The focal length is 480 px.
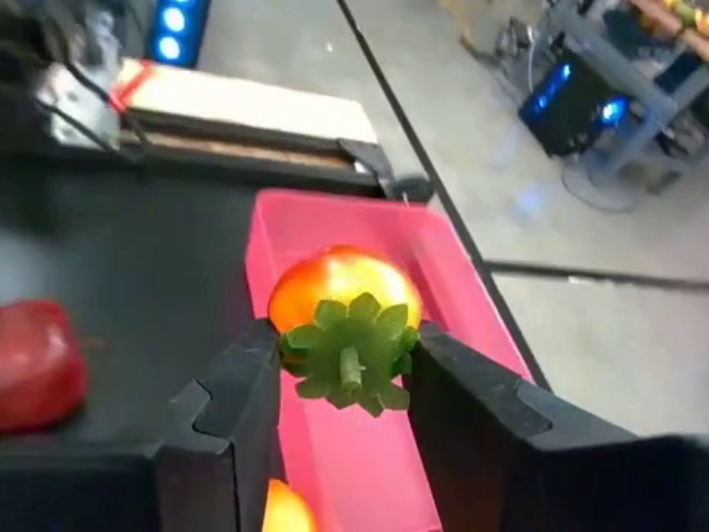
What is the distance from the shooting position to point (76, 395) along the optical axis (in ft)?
0.84

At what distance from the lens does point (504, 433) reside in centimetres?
6.5

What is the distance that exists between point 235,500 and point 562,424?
0.04m

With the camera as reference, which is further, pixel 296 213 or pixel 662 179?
pixel 662 179

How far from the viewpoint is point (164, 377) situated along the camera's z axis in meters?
0.32

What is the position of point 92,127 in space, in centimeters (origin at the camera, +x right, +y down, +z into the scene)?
(-22.0, -11.6, 38.3)

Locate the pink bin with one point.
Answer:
(430, 296)

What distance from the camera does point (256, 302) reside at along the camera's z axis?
1.223ft

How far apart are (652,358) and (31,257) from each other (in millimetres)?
2289

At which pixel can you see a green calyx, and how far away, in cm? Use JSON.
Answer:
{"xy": [349, 352], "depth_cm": 9.5}

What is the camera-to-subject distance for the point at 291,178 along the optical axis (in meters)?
0.50

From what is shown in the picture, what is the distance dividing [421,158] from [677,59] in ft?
5.20

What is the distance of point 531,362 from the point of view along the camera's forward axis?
1.74m

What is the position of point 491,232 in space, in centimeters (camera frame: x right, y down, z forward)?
(59.4, -14.7, 218.9)

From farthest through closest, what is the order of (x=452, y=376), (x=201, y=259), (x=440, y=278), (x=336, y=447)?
1. (x=440, y=278)
2. (x=201, y=259)
3. (x=336, y=447)
4. (x=452, y=376)

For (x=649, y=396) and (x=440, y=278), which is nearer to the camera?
(x=440, y=278)

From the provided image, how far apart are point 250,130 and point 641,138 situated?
2953mm

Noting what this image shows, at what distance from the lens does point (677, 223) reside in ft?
10.20

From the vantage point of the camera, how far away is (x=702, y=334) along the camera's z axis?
93.09 inches
